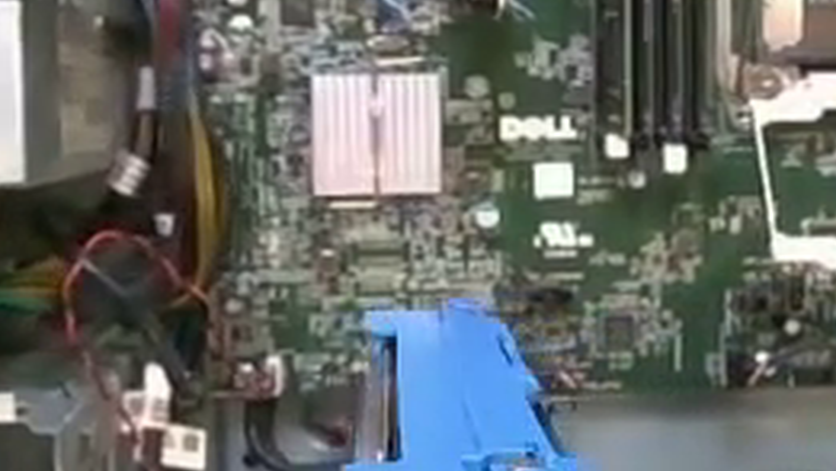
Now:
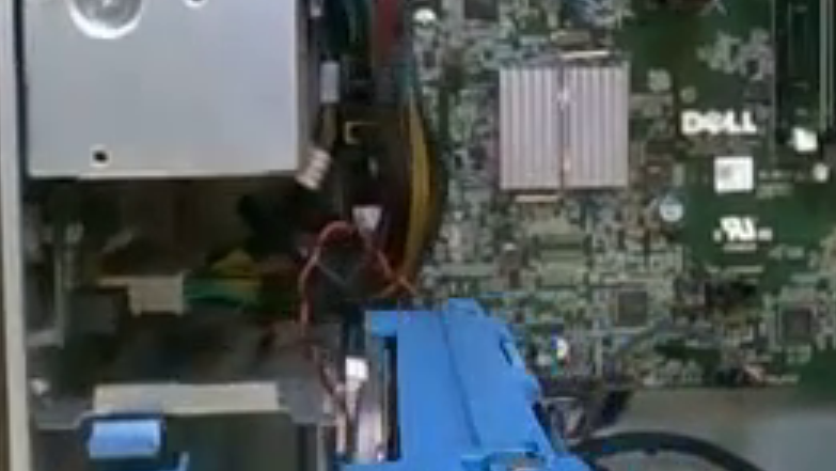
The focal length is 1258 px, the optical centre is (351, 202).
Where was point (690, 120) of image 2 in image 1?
[509, 125]
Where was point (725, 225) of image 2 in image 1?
[545, 232]
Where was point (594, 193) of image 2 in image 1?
[410, 200]
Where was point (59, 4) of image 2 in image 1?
out of view
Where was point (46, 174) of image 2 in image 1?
out of view
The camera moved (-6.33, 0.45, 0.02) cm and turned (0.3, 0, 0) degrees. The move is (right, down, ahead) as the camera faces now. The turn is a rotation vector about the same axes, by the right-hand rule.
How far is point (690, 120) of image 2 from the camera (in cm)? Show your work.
Same point in image 1: (509, 125)
Lens distortion: small
With the camera's turn undone = (509, 125) rotated by (-0.3, 0, 0) degrees = (509, 132)
Shift in x = 509 - 690 = -181 px
Pixels from centre = 509 - 351 = 158 px
Depth = (focal length · move right - pixels from centre · move ahead) / shift = (1258 · (-6.33) - 158 · 0.02) / (-181) = (-7963.14 - 3.16) / (-181) = -7966.3 / (-181) = 44.0 cm
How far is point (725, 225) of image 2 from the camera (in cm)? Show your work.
Same point in image 1: (545, 232)
Lens distortion: small
With the camera's turn undone = (545, 232) rotated by (-0.3, 0, 0) degrees = (545, 239)
Shift in x = 545 - 725 = -180 px
Pixels from centre = 545 - 351 = 194 px
Depth = (focal length · move right - pixels from centre · move ahead) / shift = (1258 · (-6.33) - 194 · 0.02) / (-180) = (-7963.14 - 3.88) / (-180) = -7967.02 / (-180) = 44.3 cm
